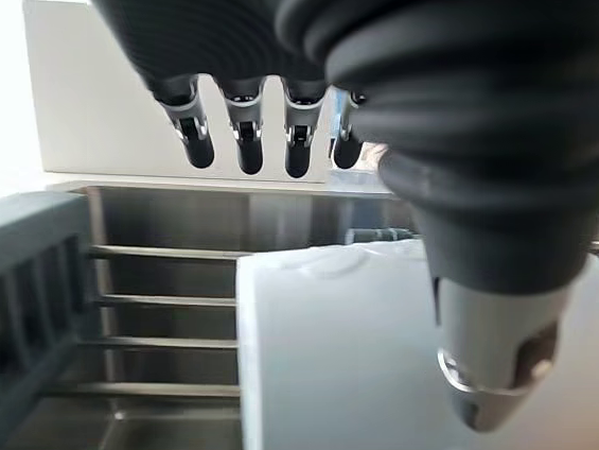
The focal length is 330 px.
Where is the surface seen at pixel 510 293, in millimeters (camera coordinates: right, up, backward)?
(38, -12, -60)

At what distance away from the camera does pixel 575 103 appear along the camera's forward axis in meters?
0.04

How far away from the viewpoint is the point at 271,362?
3.25 inches

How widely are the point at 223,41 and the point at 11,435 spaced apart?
157 mm

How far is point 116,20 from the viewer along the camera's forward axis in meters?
0.07

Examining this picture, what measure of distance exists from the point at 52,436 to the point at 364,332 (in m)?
0.15

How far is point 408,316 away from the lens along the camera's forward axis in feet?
0.30

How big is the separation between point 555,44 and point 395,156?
27 mm

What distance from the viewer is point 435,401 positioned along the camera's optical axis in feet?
0.27

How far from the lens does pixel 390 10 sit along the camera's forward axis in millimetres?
48

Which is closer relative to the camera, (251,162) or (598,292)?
(598,292)

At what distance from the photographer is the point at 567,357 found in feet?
0.29

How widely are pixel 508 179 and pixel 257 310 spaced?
70 mm

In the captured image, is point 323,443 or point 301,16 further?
point 323,443

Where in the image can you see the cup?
[374,366]

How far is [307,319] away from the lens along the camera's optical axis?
0.296 ft

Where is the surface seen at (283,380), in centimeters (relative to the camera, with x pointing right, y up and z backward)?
(-0.4, -3.9, -8.1)

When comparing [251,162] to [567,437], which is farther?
[251,162]
